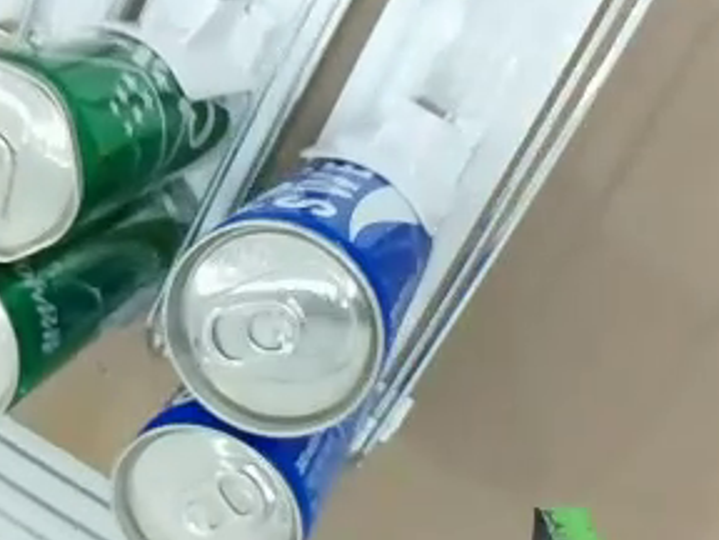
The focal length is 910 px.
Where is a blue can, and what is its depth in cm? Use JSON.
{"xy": [285, 301], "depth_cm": 19.9}
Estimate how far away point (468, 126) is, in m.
0.307
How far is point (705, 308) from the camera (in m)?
0.314
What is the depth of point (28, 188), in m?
0.204
